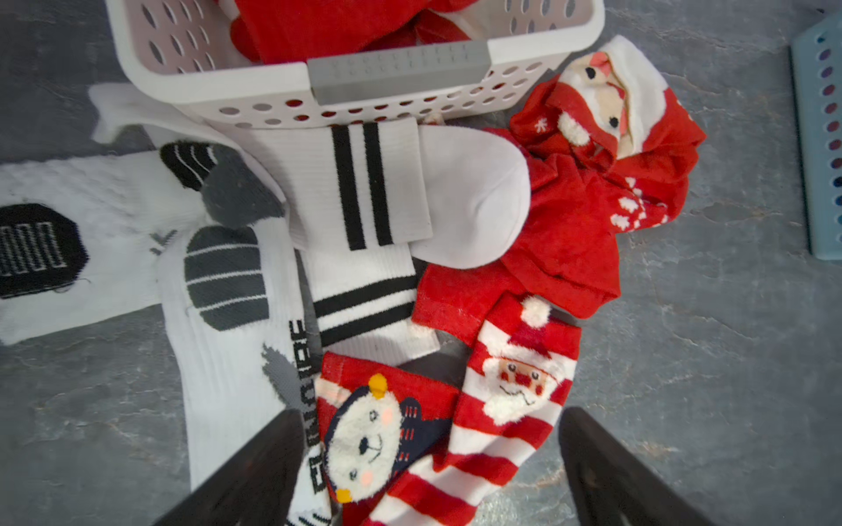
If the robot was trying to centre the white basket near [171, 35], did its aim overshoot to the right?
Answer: Yes
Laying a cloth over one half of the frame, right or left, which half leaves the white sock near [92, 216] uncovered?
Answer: Right
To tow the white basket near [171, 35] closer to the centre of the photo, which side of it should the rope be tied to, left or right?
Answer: Right
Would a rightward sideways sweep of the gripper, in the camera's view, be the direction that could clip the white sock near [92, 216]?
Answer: No
